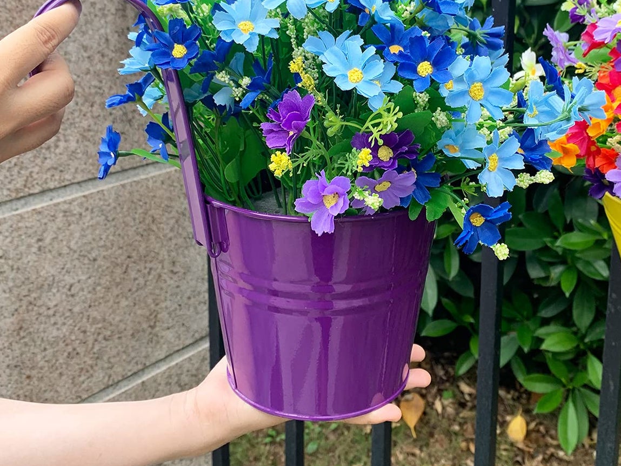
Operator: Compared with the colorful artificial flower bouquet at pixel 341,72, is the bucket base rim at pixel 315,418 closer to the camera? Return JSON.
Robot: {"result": false}
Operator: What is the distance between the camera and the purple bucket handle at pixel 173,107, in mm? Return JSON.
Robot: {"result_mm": 770}
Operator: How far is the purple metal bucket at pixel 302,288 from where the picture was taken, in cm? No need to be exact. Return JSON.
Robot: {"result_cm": 81}
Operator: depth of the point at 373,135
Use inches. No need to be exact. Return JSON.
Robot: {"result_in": 29}
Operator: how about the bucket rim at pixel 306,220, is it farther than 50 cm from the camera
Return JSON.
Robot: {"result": true}
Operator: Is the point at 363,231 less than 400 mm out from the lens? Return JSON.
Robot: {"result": false}
